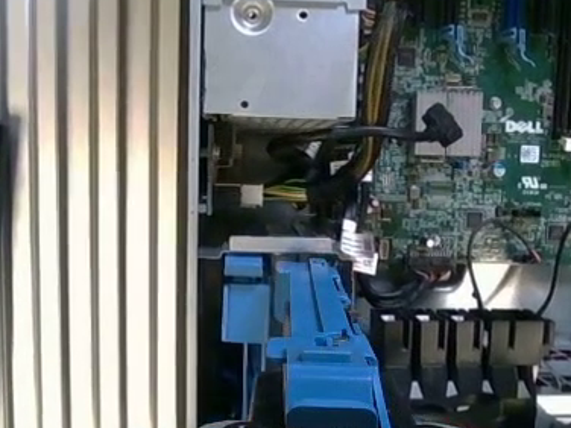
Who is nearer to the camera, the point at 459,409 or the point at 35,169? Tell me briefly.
Looks like the point at 459,409.

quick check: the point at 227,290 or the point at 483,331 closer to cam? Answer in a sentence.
The point at 227,290 is nearer the lens.

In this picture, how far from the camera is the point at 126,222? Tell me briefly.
About 41.0 cm from the camera.

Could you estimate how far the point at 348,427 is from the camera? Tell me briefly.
Looks like 11.3 cm.

